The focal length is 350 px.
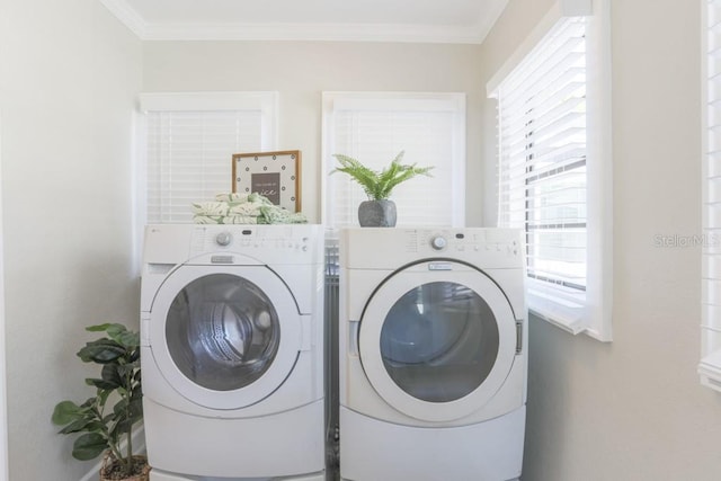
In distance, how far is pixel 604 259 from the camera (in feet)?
3.31

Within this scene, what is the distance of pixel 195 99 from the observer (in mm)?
2039

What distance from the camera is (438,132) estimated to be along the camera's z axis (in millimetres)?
2061

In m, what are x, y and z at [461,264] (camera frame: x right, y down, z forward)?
(0.35, 0.08, 1.20)

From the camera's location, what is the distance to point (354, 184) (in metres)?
2.07

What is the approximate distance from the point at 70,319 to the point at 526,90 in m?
2.26

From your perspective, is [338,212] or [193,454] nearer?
[193,454]

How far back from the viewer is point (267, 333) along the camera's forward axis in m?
1.28

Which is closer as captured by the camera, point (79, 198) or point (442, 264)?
point (442, 264)

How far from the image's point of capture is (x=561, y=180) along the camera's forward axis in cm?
129

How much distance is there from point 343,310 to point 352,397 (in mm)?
306

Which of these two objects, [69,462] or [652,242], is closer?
[652,242]

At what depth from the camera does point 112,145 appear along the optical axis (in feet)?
5.97

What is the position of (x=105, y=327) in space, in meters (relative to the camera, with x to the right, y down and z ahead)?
(-1.05, 0.36, 1.41)

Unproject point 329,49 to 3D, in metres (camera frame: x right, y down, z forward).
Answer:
(-0.18, -1.14, 2.06)

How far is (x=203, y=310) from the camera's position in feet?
4.19

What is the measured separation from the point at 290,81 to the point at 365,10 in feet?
1.88

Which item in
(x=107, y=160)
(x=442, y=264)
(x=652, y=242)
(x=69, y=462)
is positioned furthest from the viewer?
(x=107, y=160)

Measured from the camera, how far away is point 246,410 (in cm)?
125

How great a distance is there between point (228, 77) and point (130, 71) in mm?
525

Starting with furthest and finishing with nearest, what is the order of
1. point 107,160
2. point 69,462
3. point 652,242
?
point 107,160
point 69,462
point 652,242

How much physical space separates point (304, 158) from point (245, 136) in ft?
1.23

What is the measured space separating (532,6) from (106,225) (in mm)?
2238
